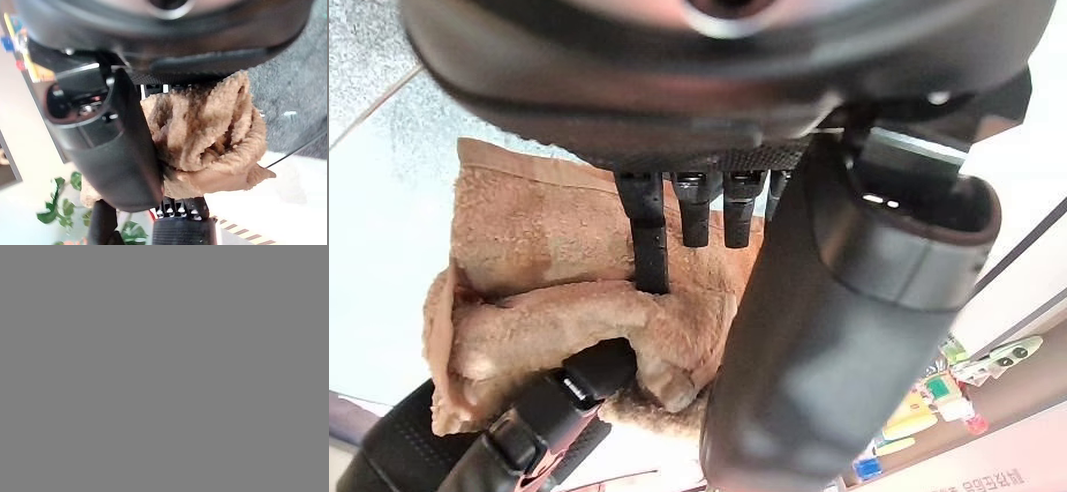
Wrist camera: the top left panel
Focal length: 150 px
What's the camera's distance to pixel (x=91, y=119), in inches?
2.0in.
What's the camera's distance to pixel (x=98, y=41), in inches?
1.8in.
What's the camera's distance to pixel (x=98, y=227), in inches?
5.6in.
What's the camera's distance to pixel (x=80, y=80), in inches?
2.1in.
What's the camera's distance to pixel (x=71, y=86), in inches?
2.1in.
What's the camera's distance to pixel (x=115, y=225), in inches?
6.0in.
